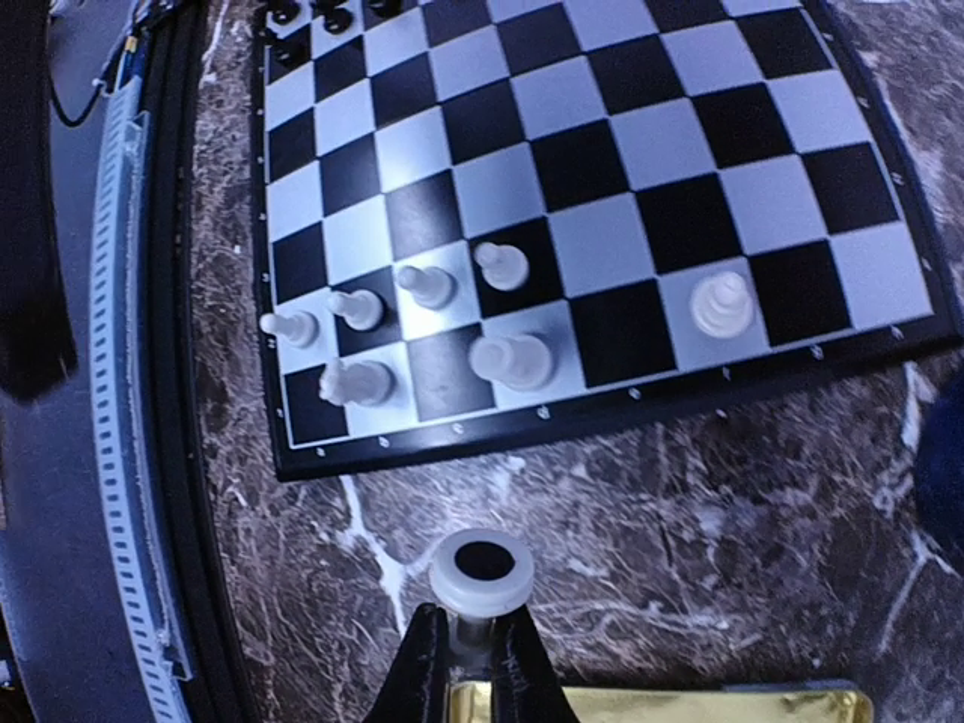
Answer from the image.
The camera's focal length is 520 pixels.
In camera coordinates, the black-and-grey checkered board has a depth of 16 centimeters.
